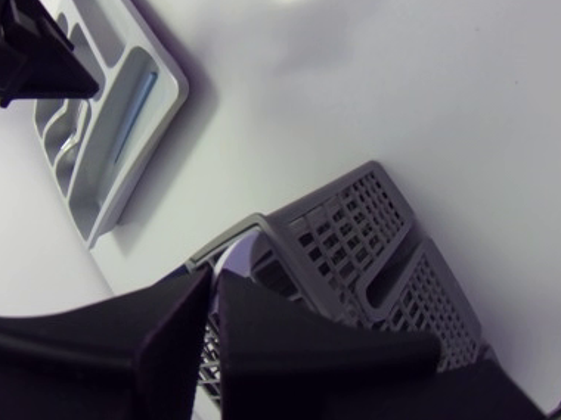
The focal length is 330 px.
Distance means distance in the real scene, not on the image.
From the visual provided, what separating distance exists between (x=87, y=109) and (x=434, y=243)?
0.440 m

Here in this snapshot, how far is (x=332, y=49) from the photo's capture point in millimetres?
201

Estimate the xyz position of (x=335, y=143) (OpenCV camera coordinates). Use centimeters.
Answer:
(3.9, -4.5, 22.6)

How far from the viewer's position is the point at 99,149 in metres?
0.389

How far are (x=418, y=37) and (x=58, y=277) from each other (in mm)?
732

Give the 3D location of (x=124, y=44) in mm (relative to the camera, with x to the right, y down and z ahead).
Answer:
(-174, -190, 320)

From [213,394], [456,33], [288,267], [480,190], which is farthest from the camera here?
[213,394]

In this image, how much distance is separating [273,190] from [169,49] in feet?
0.576

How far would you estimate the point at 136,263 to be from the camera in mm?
492

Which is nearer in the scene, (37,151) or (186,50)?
(186,50)

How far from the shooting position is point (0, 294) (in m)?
0.483

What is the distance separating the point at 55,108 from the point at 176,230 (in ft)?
1.205

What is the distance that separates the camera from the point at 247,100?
0.257 metres

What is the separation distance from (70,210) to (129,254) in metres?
0.124

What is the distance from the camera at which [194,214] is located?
0.352 m

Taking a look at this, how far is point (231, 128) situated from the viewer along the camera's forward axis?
0.913 ft

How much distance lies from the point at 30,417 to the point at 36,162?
88.5 cm

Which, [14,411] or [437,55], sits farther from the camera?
[437,55]

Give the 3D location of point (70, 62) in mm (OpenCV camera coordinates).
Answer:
(-124, -89, 158)

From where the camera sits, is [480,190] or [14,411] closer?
[14,411]

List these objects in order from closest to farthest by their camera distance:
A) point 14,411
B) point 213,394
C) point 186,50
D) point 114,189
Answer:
point 14,411 < point 213,394 < point 186,50 < point 114,189

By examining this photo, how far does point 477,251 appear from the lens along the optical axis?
0.188 meters

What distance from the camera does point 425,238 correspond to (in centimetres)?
20.2
